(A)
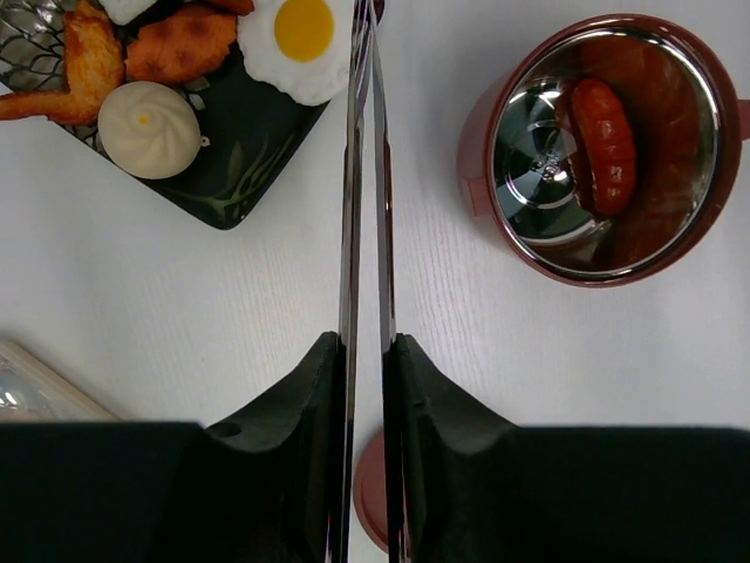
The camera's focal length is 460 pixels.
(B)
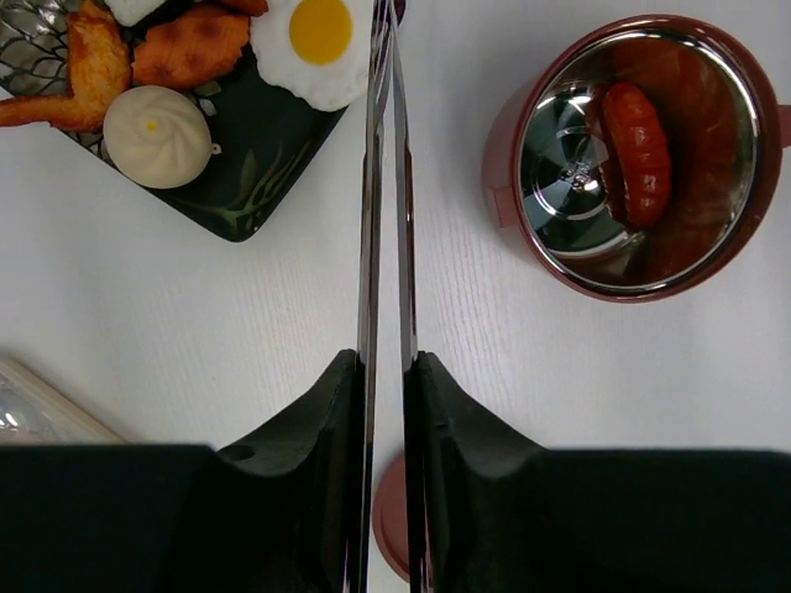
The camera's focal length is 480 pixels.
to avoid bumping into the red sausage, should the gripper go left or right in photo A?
left
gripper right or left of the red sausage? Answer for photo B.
left
